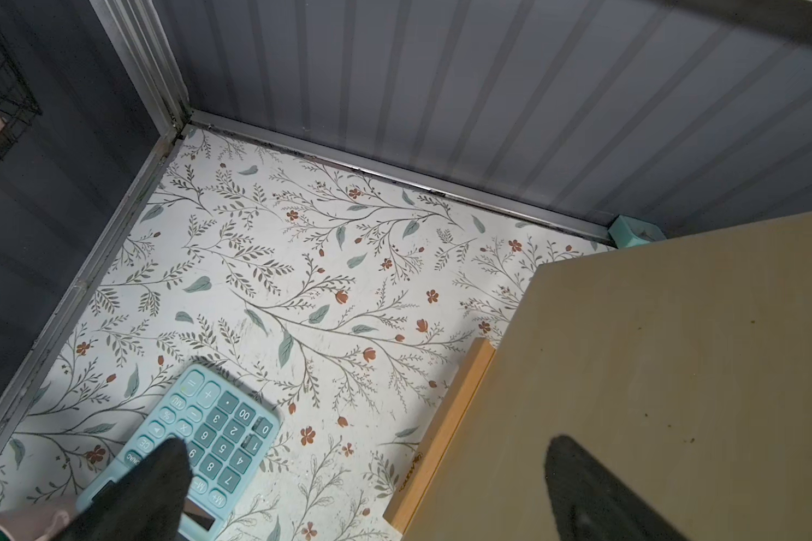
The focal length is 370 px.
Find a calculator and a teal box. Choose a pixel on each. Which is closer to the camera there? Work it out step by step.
Calculator: pixel (225, 428), depth ~ 37.2 cm
Teal box: pixel (633, 232), depth ~ 51.0 cm
Comparison: 37.2 < 51.0
Closer: calculator
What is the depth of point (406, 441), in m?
0.402
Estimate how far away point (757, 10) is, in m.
0.303
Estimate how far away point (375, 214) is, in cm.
51.5
